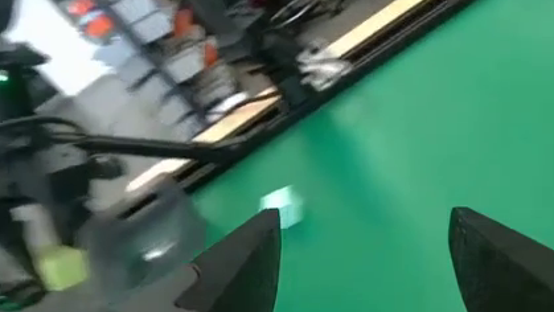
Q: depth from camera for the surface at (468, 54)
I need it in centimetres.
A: 49.3 centimetres
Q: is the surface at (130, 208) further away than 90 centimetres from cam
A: Nope
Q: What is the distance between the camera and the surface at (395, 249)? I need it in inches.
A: 14.0 inches
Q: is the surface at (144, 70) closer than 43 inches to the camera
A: Nope
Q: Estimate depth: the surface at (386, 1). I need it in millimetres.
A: 2826 millimetres
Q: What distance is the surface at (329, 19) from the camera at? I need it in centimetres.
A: 319.8 centimetres
